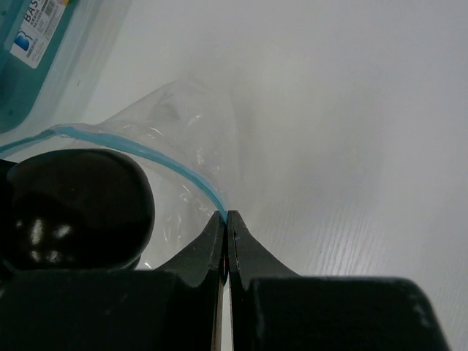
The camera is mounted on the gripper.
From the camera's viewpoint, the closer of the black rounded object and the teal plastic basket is the black rounded object.
